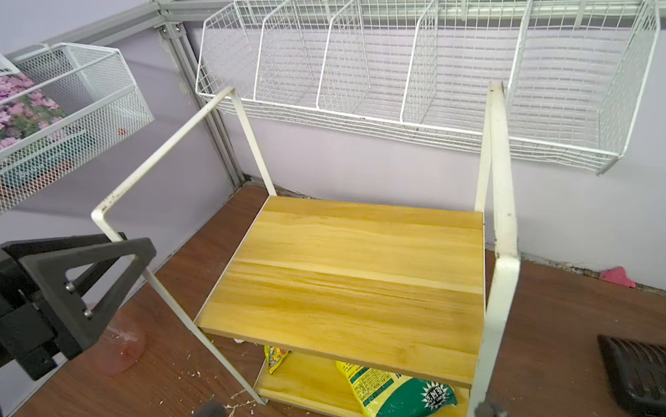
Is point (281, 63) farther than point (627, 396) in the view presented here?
Yes

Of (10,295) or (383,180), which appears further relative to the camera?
(383,180)

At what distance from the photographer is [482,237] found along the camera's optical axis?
37.1cm

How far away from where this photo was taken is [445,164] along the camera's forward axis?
0.583 m

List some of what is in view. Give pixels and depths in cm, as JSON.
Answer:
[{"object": "crinkly yellow-green fertilizer bag", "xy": [396, 402], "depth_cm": 39.8}, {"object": "shelf", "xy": [354, 278], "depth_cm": 36.1}]

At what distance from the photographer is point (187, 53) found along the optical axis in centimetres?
75.0

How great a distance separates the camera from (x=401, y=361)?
28.7cm

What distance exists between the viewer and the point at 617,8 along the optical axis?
35.1 cm

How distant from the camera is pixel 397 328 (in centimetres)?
31.1

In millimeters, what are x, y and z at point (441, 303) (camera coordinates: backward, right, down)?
(-321, 109, 88)

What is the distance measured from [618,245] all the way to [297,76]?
61.3 centimetres

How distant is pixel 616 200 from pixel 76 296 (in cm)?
65.5

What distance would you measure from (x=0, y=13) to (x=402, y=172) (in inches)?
25.51

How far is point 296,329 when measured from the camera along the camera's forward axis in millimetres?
328

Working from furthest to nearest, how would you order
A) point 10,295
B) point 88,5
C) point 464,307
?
point 88,5
point 464,307
point 10,295

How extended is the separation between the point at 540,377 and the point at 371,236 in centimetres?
31.3

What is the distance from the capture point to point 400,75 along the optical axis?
545 millimetres

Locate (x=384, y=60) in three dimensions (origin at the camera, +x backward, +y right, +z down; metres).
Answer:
(-0.544, 0.085, -0.217)
